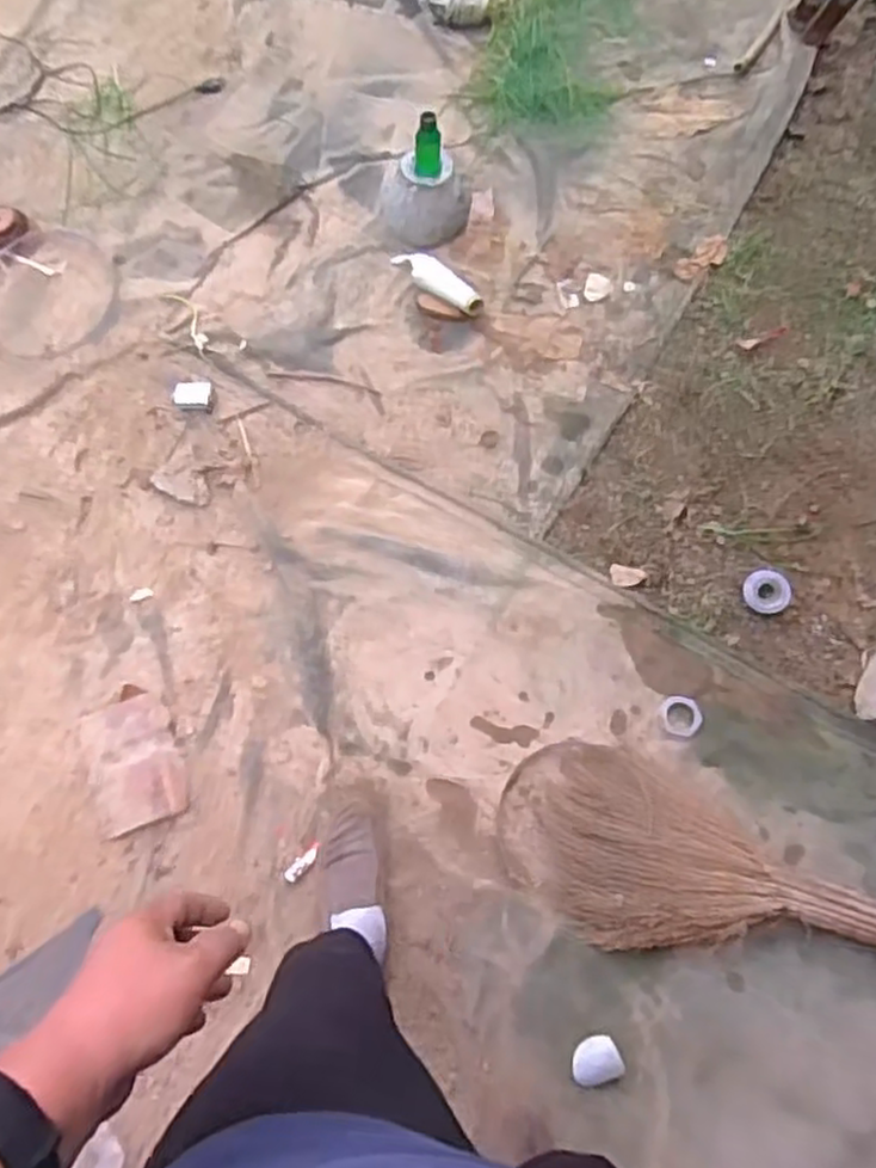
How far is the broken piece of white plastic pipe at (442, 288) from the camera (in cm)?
145.1
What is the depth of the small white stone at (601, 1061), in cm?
112.4
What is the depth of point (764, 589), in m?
1.292
